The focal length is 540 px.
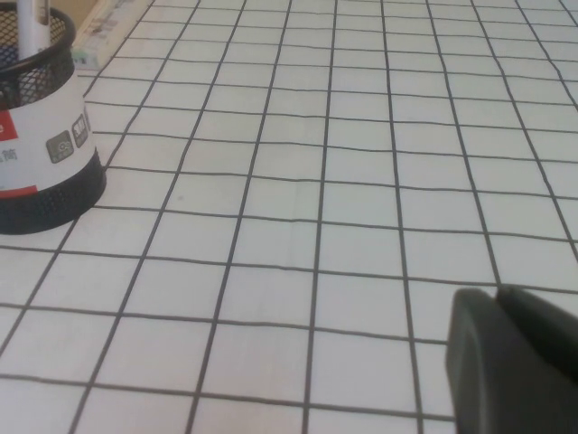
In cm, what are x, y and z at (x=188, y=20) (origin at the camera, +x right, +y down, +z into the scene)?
(-9.2, -20.0, 54.1)

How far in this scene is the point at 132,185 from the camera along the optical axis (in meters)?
0.348

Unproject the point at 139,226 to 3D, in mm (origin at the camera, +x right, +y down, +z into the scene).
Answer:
(-83, 2, 321)

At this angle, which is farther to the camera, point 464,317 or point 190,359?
point 190,359

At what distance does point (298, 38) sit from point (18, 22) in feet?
0.998

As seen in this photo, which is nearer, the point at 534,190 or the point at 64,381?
the point at 64,381

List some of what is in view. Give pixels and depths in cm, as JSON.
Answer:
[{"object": "marker", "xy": [35, 22], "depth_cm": 25.5}, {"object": "pen holder", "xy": [45, 154], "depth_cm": 29.5}]

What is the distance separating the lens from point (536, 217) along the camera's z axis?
0.328 meters

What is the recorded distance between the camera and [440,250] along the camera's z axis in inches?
12.09

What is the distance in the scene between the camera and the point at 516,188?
1.144 feet

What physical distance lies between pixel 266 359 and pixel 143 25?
39.7 centimetres

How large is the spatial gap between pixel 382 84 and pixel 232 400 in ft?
0.988

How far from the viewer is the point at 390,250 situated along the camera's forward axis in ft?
1.009

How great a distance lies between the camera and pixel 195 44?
1.642ft

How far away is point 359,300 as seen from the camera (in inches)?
11.05

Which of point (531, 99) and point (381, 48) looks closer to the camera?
point (531, 99)

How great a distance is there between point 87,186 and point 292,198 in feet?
0.409

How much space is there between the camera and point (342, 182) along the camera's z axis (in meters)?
0.353
